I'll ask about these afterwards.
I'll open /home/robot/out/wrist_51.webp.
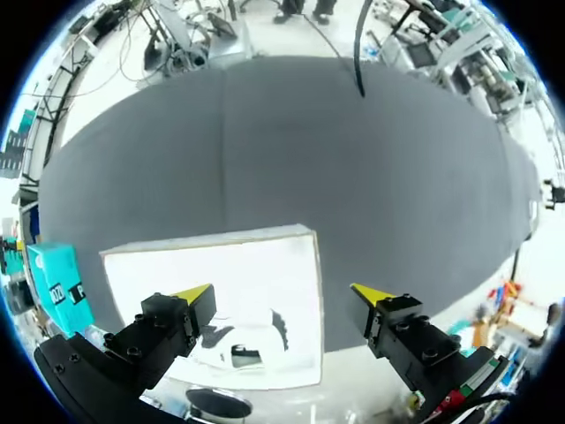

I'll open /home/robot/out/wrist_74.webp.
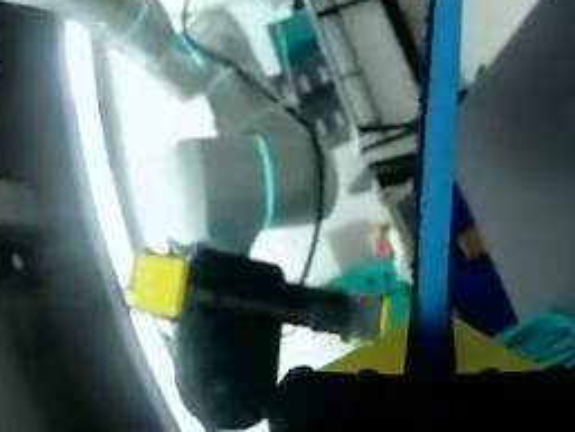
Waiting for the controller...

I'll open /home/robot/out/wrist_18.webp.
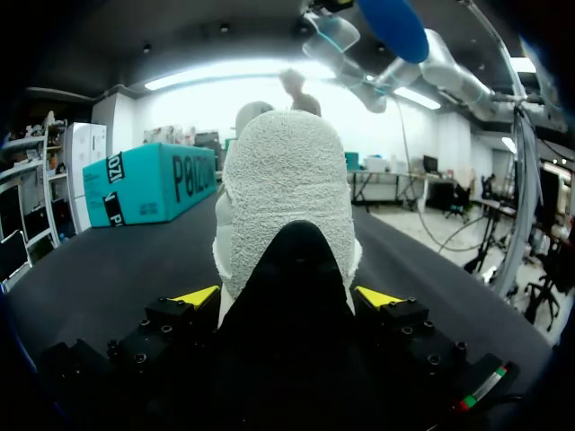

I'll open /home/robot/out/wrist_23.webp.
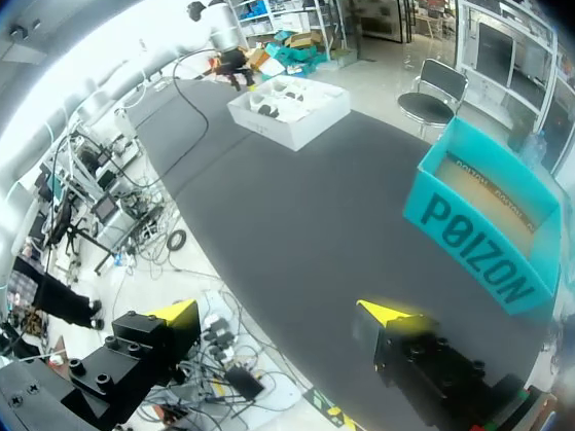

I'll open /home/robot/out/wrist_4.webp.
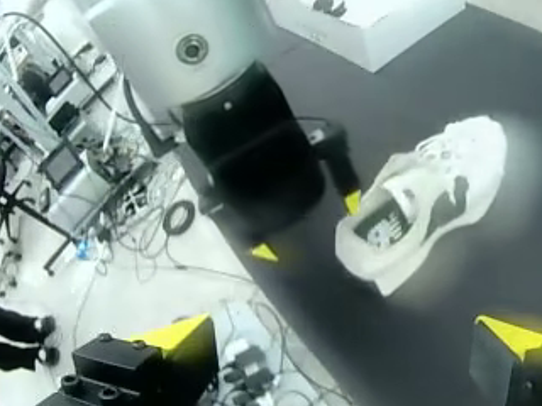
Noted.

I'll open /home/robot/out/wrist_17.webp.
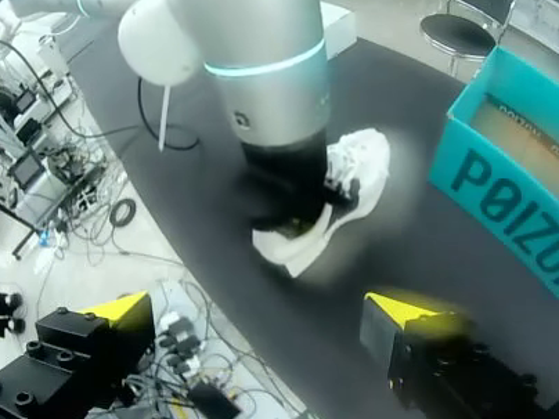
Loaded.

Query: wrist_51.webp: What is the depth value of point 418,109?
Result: 32.4 centimeters.
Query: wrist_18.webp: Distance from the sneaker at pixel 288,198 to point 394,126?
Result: Estimated: 414.9 centimeters.
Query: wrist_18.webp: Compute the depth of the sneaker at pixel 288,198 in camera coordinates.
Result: About 7.9 centimeters from the camera.
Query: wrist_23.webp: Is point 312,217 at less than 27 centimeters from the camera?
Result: no
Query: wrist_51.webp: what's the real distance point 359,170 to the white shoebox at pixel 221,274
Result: Around 32.0 centimeters, point to point.
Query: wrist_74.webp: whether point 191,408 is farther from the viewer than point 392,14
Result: no
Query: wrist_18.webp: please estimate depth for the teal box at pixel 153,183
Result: I'd say 29.0 centimeters.
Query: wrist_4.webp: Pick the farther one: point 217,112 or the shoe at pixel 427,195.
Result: The shoe at pixel 427,195 is further.
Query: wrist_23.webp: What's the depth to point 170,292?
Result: About 134.6 centimeters from the camera.
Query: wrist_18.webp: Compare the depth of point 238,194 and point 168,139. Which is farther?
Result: I think point 168,139.
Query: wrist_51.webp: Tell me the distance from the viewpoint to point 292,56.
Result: Close to 31.0 centimeters.
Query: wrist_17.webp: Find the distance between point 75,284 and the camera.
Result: Roughly 141.3 centimeters.
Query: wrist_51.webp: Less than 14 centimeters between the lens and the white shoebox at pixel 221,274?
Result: no
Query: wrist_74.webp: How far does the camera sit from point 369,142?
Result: The depth is 310.1 centimeters.
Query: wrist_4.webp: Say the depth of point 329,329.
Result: Roughly 43.2 centimeters.
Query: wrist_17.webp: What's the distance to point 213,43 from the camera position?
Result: 16.7 centimeters, roughly.
